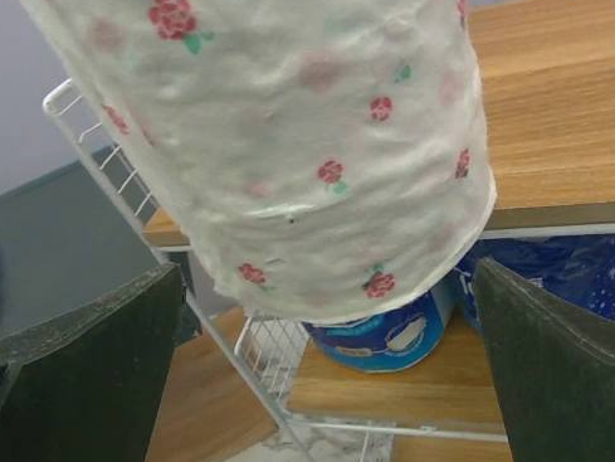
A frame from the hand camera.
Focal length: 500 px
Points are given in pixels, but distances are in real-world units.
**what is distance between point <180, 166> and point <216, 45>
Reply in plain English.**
About 3.5 centimetres.

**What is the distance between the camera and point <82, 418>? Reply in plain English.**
Depth: 9.7 centimetres.

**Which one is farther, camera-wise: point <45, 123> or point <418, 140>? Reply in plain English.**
Point <45, 123>.

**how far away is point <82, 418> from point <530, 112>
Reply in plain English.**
18.4 centimetres

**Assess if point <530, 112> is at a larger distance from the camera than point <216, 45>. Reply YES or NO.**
YES

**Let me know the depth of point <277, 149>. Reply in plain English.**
Depth: 11.2 centimetres.

